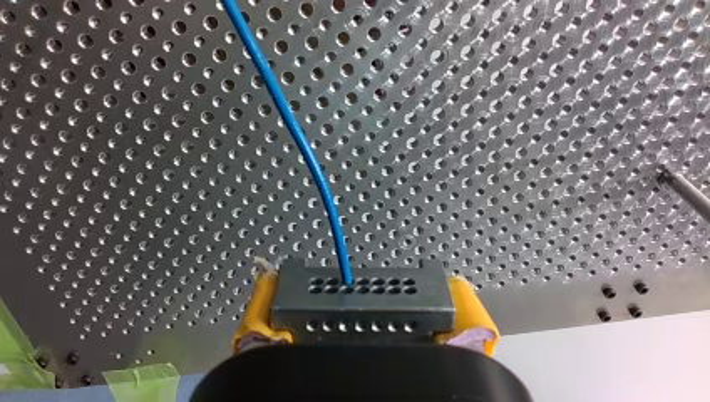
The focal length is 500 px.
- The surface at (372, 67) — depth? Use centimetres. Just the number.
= 33.6
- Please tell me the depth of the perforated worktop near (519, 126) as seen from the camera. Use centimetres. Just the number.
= 36.5
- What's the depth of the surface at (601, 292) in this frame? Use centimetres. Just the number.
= 46.2
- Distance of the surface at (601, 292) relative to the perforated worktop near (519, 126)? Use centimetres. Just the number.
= 19.6
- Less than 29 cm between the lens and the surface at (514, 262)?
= nope
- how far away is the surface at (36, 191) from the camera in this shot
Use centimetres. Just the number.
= 37.8
